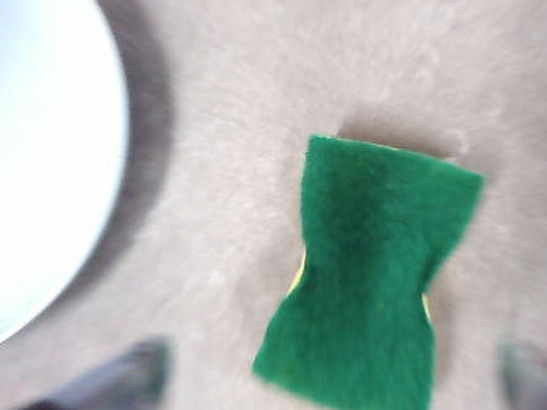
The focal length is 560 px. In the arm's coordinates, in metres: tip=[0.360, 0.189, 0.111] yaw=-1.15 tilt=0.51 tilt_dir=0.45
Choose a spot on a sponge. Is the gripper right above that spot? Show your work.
Sponge: pixel (385, 209)
Going straight down, the gripper lands at: (337, 337)
Offset right in the picture ≈ 0.017 m
Offset up in the picture ≈ 0.047 m
Picture right, in the arm's axes = (cos(yaw), sin(yaw)) = (cos(-1.15), sin(-1.15)) = (0.408, -0.913)
Picture up, in the arm's axes = (-sin(yaw), cos(yaw)) = (0.913, 0.408)
Move = offset right × picture right + offset up × picture up = 0.017 × (0.408, -0.913) + 0.047 × (0.913, 0.408) = (0.050, 0.004) m
New position = tip + move = (0.360, 0.189) + (0.050, 0.004) = (0.410, 0.193) m
Length of the move = √(0.050² + 0.004²) = 0.050 m
Lined up (within 0.02 m)? 0.050 ≥ 0.02, so no
